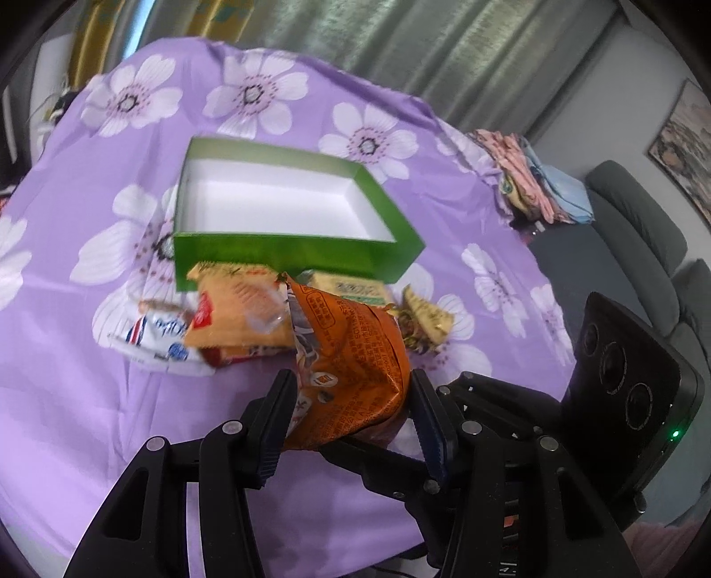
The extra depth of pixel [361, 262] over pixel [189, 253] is 10.6 cm.
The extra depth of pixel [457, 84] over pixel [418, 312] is 56.1 cm.
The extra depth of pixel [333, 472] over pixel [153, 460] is 12.7 cm.
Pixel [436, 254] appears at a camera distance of 46.2 cm.
